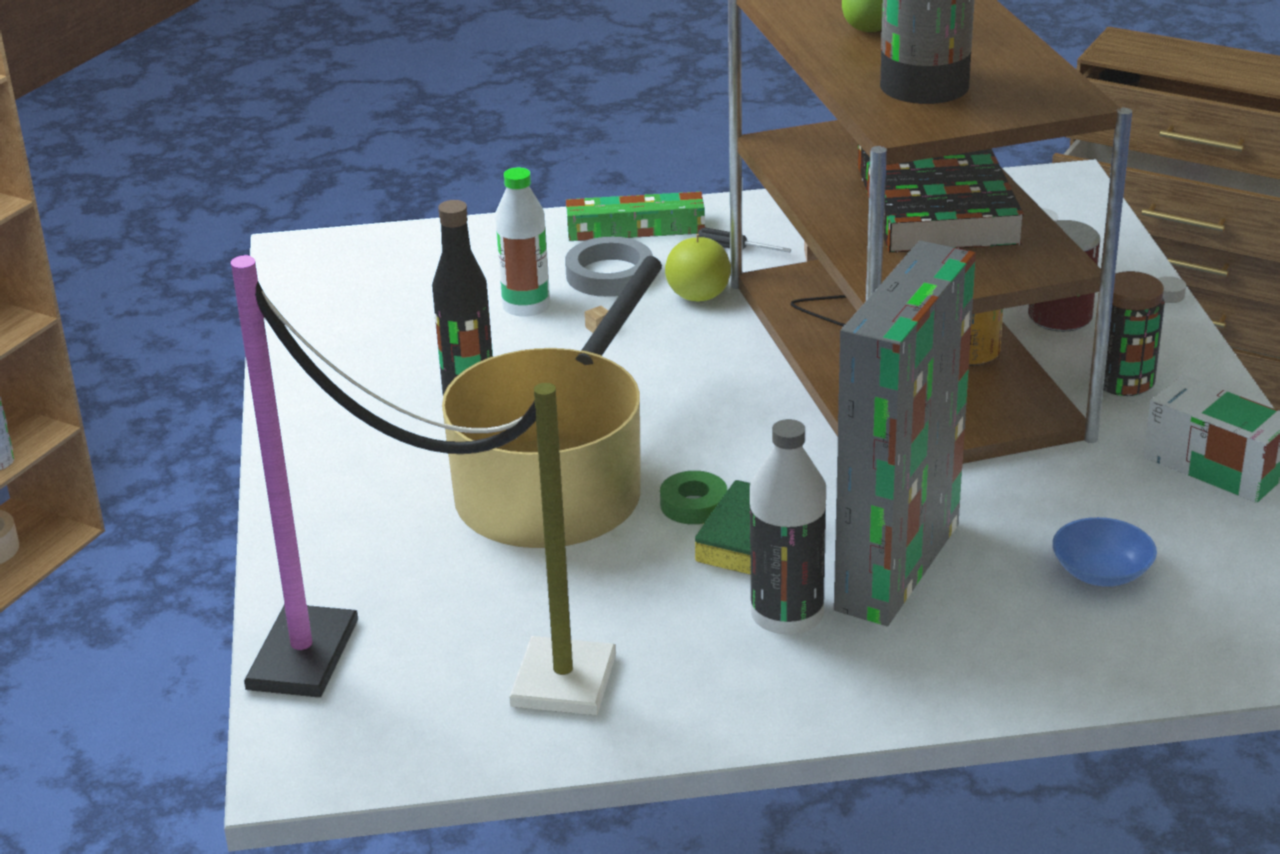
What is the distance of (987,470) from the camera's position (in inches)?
86.58

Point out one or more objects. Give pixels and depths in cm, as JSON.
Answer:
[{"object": "screwdriver", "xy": [725, 240], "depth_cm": 261.0}, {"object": "book", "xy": [947, 202], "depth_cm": 220.2}]

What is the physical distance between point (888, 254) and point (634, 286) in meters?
0.279

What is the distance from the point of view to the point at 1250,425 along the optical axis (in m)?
2.124

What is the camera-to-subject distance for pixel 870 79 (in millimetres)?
2114

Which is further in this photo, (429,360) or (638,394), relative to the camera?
(429,360)

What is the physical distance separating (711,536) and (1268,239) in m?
1.839

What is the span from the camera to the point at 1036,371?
7.628 ft

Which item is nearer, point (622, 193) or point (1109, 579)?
point (1109, 579)

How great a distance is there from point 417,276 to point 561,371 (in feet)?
1.410

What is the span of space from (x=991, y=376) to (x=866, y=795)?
3.109ft

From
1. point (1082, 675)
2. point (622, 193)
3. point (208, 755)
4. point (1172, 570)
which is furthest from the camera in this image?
point (622, 193)

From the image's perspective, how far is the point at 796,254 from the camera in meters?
2.602

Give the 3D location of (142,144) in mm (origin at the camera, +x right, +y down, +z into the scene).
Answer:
(-1170, -665, 4974)

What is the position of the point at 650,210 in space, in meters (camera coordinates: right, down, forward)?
(0.013, -0.269, 2.632)

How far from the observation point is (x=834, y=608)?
2009mm

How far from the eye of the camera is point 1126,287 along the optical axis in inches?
89.01

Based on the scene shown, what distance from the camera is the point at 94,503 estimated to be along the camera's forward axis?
363.2 cm
